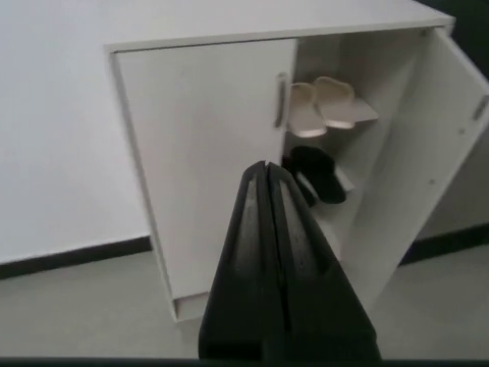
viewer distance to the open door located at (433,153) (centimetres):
55.4
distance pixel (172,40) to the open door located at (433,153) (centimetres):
44.6
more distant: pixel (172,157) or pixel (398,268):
pixel (398,268)
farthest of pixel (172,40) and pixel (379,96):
pixel (379,96)
